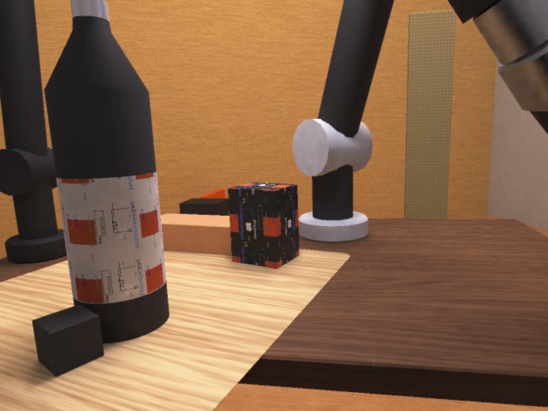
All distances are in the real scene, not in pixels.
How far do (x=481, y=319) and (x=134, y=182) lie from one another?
1.190 ft

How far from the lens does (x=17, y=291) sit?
516 millimetres

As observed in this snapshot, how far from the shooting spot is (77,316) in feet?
1.131

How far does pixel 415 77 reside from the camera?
1.756m

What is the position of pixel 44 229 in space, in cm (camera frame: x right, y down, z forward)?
(-37.0, 3.9, 64.9)

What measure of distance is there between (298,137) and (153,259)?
0.391 metres

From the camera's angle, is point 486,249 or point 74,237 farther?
point 486,249

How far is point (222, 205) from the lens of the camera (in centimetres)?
289.9

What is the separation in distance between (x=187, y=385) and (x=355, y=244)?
418mm

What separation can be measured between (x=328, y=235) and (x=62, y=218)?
419 mm

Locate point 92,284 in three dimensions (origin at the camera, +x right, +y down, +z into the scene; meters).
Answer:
(-0.165, 0.072, 0.364)

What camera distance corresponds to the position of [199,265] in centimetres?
58.3

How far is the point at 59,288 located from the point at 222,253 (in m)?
0.226

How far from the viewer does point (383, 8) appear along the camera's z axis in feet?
1.870

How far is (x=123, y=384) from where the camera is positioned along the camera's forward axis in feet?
1.017

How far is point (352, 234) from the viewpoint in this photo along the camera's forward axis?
2.204 feet

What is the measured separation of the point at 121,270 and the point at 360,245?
1.336 ft

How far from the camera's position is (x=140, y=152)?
1.199 feet

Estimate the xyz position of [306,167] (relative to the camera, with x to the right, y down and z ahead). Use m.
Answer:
(0.058, -0.068, 0.690)
